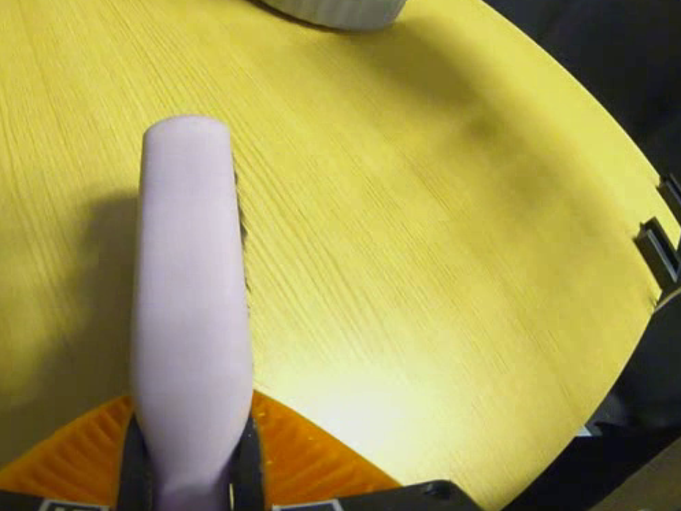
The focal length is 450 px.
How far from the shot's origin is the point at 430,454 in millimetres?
232

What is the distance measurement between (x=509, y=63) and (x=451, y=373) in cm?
41.6

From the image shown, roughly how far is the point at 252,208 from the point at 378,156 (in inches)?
4.27

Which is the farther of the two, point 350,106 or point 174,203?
point 350,106

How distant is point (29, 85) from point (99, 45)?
0.067m

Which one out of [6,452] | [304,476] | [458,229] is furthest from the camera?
[458,229]

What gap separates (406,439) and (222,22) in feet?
1.197

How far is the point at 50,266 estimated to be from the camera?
182 millimetres

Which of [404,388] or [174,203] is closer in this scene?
[174,203]

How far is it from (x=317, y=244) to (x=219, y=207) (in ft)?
0.399

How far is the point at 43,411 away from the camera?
0.515 feet

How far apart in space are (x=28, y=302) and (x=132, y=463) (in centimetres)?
13.1

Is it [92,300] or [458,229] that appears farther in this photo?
[458,229]

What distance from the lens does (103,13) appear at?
259 millimetres

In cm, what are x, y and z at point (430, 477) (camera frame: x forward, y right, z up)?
(22.7, 6.6, -14.6)

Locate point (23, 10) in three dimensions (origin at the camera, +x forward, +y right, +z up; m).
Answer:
(0.229, -0.238, 0.225)

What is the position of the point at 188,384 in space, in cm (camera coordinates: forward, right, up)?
(10.9, -3.8, -4.1)

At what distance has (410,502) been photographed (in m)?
0.083

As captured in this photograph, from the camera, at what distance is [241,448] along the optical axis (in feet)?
0.352

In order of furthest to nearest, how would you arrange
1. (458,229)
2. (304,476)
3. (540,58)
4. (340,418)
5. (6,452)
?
1. (540,58)
2. (458,229)
3. (340,418)
4. (6,452)
5. (304,476)

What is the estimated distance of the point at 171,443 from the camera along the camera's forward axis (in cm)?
10.2

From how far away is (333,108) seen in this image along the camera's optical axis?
1.002ft

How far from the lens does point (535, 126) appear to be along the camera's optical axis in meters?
0.419
